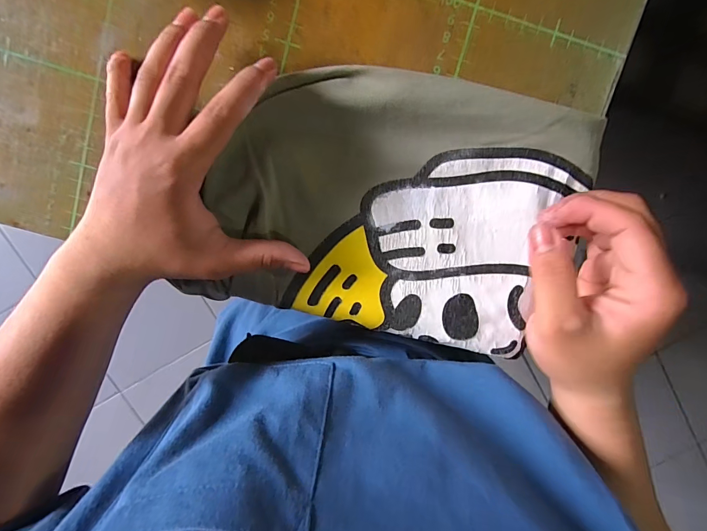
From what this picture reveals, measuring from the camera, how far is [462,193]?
0.235 meters

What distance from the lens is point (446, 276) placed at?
0.241 meters

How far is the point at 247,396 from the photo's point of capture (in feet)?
0.713

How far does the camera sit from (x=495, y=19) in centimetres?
22.1

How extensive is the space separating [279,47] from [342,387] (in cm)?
20.3

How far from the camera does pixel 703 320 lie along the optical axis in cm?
134.6

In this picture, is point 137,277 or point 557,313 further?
point 137,277

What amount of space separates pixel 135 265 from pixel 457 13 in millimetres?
235

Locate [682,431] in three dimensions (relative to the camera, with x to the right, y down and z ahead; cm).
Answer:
(134.5, 67.6, 150.2)

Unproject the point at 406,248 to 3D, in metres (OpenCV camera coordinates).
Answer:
(0.034, -0.011, 0.236)

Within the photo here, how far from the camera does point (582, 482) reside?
18.4 centimetres

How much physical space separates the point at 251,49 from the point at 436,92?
0.113 meters

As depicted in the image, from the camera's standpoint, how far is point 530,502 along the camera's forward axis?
0.170 metres

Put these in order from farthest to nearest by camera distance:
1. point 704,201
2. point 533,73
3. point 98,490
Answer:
point 704,201, point 533,73, point 98,490

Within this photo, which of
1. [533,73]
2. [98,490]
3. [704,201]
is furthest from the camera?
[704,201]

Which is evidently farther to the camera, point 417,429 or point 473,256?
point 473,256

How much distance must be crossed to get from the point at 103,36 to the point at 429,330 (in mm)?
266

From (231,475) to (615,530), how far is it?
0.175 m

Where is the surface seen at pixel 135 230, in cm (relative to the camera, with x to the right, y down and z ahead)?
(-11.2, -1.8, 18.9)

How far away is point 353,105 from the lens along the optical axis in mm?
212

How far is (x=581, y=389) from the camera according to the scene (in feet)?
0.664

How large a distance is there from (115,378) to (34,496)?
434 mm

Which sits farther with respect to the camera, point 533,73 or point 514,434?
point 533,73
